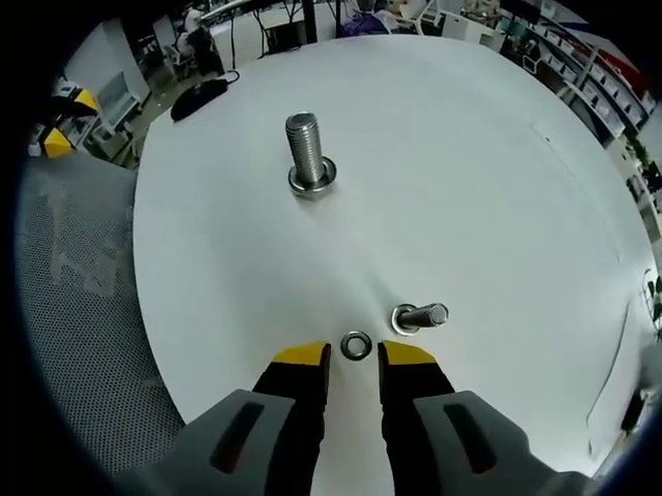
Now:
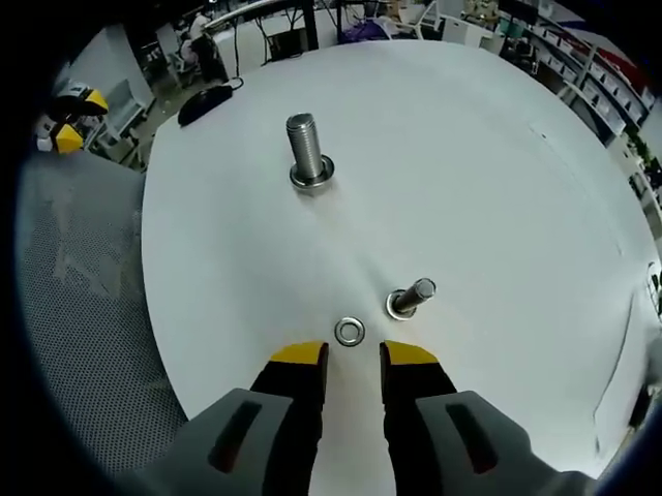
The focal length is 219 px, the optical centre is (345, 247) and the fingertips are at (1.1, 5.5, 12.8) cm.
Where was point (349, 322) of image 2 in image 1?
[356, 335]
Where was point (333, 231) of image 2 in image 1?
[334, 239]
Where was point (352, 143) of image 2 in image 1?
[354, 143]
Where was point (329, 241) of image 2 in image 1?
[330, 248]
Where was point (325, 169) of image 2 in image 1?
[326, 173]
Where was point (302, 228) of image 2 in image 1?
[302, 234]
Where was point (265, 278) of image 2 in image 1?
[263, 287]
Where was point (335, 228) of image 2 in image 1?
[336, 235]
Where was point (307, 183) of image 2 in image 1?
[307, 188]
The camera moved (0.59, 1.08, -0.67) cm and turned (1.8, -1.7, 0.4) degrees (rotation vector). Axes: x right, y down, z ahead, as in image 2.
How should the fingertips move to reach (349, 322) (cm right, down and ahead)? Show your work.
In image 1: (356, 335)
Lens distortion: too large to triangulate
Depth ≈ 13.5 cm
Right of the camera ≈ 0.3 cm
Down from the camera ≈ 4.8 cm
From the fingertips = (right, down, depth) - fingertips = (0.3, 4.8, 13.5) - (1.1, 5.5, 12.8) = (-0.8, -0.7, 0.7) cm
Between the fingers? maybe
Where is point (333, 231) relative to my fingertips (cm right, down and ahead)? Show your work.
In image 1: (334, 239)
Lens distortion: small
Without the rotation = (334, 239) rotated by (-1.8, 1.7, -0.4) degrees = (340, 246)
Parallax in y = 246 - 231 = 15 px
Pixels from centre = 246 - 247 = -1 px
Depth = (focal length × move down - pixels from centre × move ahead) / parallax = (219 × 1.08 - (-1) × (-0.67)) / 15 = (236.52 - 0.67) / 15 = 235.85 / 15 = 15.7 cm
Right of the camera = (x - centre x) × depth / focal length = (333 - 345) × 15.7 / 219 = -0.9 cm
Down from the camera = (y - centre y) × depth / focal length = (231 - 247) × 15.7 / 219 = -1.1 cm
From the fingertips = (right, down, depth) - fingertips = (-0.9, -1.1, 15.7) - (1.1, 5.5, 12.8) = (-2.0, -6.6, 2.9) cm
Between the fingers? no
